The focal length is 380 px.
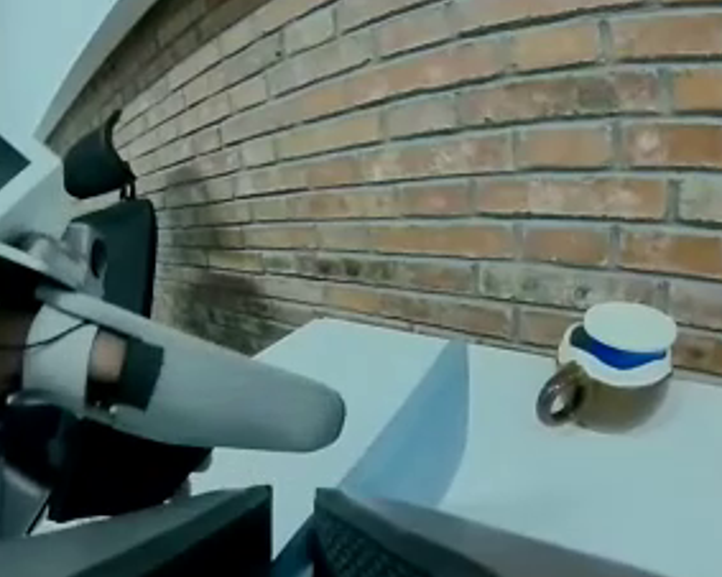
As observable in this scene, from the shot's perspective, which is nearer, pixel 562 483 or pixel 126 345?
pixel 126 345

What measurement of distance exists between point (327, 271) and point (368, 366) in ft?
1.056

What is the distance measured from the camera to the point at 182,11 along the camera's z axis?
72.7cm

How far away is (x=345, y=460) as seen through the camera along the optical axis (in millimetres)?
310

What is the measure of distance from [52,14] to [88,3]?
14.57 inches

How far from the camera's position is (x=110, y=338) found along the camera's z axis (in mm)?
96

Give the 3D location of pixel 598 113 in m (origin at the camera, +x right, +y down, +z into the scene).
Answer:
(0.276, -0.199, 0.400)

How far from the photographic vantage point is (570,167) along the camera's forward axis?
440mm

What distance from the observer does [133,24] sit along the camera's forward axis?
778 mm

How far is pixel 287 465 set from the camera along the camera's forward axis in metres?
0.309

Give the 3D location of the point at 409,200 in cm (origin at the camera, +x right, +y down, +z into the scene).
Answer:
(7.5, -13.4, 58.7)

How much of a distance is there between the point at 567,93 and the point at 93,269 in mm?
500

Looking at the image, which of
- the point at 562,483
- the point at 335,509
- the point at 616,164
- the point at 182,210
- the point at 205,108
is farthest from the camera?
the point at 182,210

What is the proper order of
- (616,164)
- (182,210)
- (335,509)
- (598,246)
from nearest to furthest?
(335,509), (616,164), (598,246), (182,210)

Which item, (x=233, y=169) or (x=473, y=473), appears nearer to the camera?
(x=473, y=473)

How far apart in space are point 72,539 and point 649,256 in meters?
0.547

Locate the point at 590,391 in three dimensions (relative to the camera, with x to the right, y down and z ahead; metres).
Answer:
(0.187, 0.081, 0.290)

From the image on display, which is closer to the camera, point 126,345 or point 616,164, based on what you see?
point 126,345

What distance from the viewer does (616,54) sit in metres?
0.365

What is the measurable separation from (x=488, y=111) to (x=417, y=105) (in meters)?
0.104

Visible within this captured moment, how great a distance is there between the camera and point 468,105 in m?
0.486

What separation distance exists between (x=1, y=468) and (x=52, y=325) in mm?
50

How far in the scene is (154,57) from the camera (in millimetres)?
849
